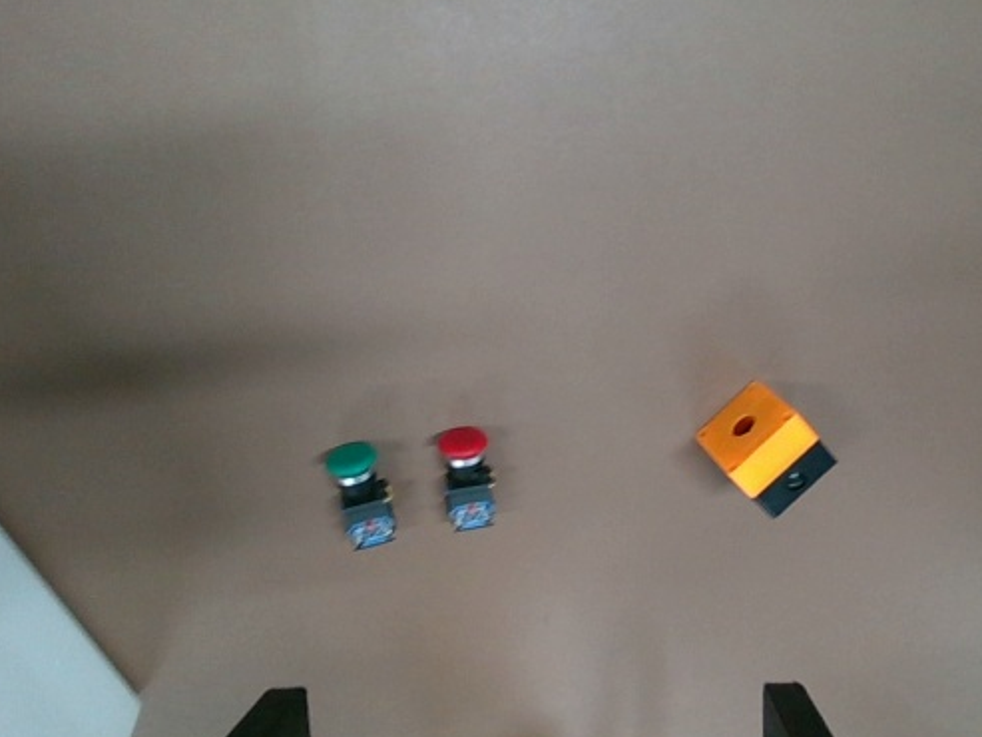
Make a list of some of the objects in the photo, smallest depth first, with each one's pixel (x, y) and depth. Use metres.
green push button: [347, 463], 0.574 m
red push button: [461, 443], 0.593 m
orange and black box: [757, 439], 0.611 m

